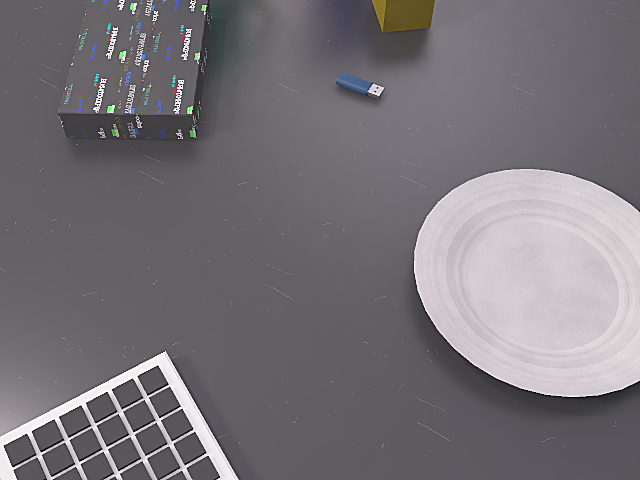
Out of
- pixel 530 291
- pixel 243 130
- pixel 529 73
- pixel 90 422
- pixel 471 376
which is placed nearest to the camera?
pixel 90 422

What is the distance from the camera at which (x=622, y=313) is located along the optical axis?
1.936 ft

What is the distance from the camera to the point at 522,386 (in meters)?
0.539

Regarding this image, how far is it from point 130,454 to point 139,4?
0.439 m

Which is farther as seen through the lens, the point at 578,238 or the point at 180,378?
the point at 578,238

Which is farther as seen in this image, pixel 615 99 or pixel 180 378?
pixel 615 99

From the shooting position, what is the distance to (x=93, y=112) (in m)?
0.665

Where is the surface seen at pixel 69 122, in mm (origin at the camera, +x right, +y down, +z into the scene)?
(-216, -101, 674)

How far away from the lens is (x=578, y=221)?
63.6 centimetres

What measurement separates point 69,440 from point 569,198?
426mm

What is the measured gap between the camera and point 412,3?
75.2cm

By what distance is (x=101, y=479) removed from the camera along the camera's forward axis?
50.0 cm

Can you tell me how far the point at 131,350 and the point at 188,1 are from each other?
0.359 metres

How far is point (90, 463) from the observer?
505mm

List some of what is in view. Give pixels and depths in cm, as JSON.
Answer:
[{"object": "plug", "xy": [359, 85], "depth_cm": 72.1}]

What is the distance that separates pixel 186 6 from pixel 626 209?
1.444ft

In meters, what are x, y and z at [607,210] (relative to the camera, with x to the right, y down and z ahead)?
(0.233, -0.024, 0.634)

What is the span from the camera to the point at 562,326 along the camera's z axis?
1.917 ft
